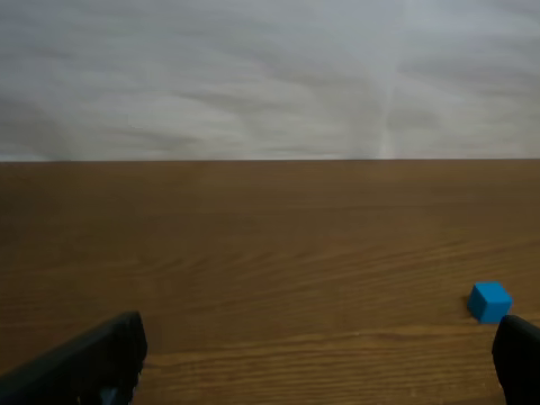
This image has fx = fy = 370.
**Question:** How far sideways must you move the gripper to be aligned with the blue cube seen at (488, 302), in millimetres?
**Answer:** Right by 146 millimetres

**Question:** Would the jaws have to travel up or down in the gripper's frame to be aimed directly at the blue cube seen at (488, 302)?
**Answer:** Down

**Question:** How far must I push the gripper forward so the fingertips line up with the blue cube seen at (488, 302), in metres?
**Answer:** 0.194 metres

